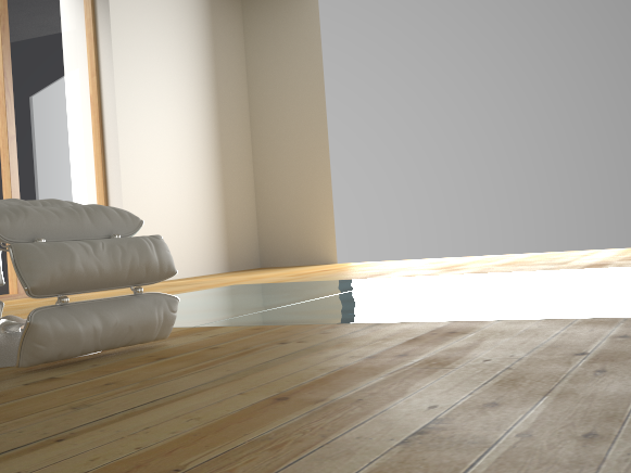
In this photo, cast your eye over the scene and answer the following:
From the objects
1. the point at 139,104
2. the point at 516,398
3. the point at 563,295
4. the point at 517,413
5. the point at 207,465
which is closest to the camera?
the point at 207,465

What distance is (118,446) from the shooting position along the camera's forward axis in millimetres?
1319

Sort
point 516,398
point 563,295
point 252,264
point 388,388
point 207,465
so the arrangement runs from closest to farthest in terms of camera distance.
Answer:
point 207,465 < point 516,398 < point 388,388 < point 563,295 < point 252,264

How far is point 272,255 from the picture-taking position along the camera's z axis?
28.0 ft

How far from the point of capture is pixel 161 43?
7.26 meters

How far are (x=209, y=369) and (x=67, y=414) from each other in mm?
500

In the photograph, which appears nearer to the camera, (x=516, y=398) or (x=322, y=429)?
(x=322, y=429)

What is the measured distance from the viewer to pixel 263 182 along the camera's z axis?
856 cm

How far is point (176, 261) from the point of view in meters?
7.27

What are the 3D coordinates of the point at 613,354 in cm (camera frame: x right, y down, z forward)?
(57, 23, 193)

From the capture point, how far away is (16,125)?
5882 mm

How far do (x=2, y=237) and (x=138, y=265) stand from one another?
37 centimetres

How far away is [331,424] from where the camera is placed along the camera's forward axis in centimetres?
139

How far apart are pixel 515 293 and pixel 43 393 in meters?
2.20

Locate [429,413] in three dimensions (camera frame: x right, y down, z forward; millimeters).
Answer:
(165, 259, 1433)

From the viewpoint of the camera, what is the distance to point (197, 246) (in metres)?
7.58

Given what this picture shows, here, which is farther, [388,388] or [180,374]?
[180,374]

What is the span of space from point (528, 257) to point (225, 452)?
5.87m

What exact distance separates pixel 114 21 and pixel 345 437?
231 inches

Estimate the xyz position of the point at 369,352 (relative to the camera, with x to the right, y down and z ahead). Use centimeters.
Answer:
(12, 26, 219)

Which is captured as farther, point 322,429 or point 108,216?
point 108,216

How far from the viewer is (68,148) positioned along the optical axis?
6362 mm

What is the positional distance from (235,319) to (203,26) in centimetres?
509
